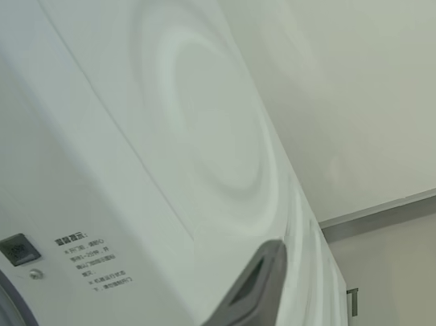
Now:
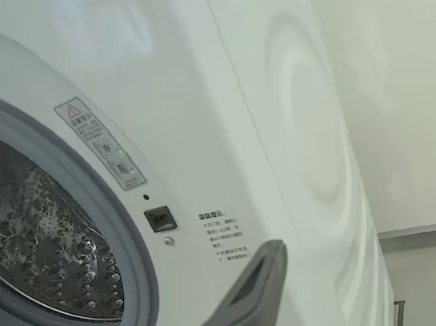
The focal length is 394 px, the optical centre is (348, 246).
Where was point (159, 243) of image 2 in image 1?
[25, 278]
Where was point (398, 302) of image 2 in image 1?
[351, 290]
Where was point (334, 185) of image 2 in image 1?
[251, 179]
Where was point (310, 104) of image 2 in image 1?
[208, 90]
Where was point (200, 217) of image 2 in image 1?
[58, 242]
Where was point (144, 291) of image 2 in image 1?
out of view
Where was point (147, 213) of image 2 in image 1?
[1, 245]
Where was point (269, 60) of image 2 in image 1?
[137, 41]
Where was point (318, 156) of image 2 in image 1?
[224, 149]
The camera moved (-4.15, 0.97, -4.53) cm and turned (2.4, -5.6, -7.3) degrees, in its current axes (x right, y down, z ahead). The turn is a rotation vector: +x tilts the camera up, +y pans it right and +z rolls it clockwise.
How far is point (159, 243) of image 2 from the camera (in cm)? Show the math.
Same point in image 1: (25, 278)
Lens distortion: too large to triangulate
Estimated depth ≈ 34.8 cm
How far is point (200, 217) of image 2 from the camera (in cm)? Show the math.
Same point in image 1: (58, 242)
Lens distortion: too large to triangulate
Estimated depth ≈ 30.7 cm
